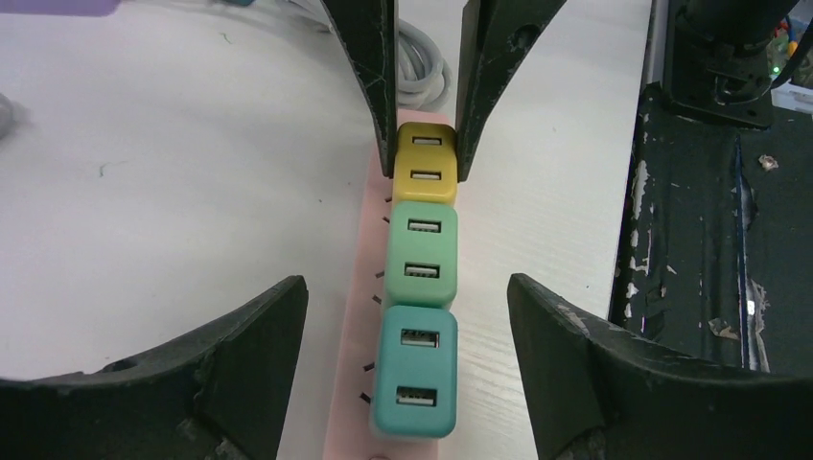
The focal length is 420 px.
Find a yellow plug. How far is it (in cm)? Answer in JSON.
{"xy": [425, 179], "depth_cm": 16.5}
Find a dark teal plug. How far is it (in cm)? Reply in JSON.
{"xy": [413, 411], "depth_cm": 12.3}
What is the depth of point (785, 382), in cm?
4.3
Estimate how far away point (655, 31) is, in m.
0.334
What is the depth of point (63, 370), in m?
0.195
